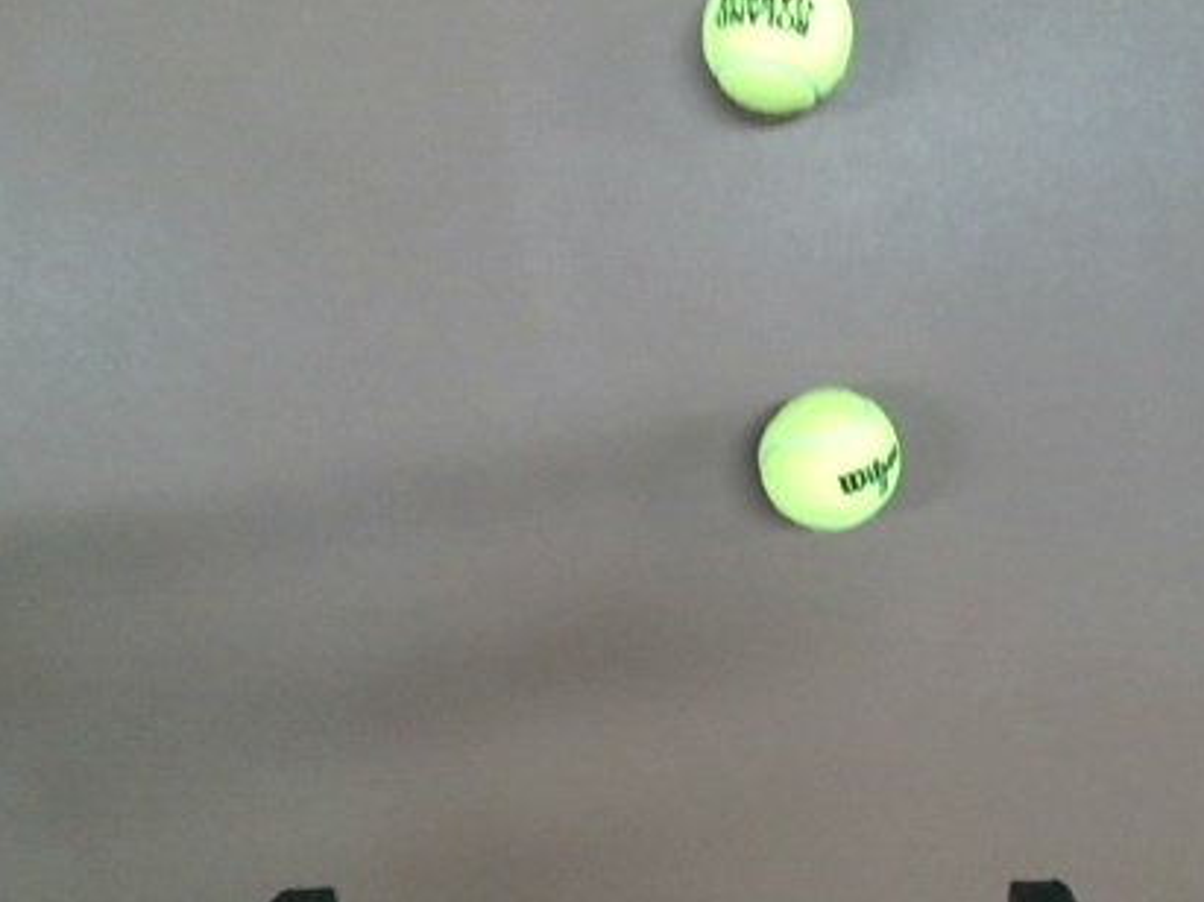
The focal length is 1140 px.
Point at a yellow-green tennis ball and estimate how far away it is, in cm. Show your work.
Location: (780, 19)
Edge pixels: (704, 33), (851, 33)
Size in the image = 851 - 704 = 147 px
Actual size ≈ 6.4 cm
Distance from the camera = focal length × actual size / size in the image = 1140 × 6.4 / 147 = 49.6 cm
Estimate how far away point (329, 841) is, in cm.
63.4
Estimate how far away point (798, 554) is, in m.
0.59
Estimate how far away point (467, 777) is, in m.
0.62
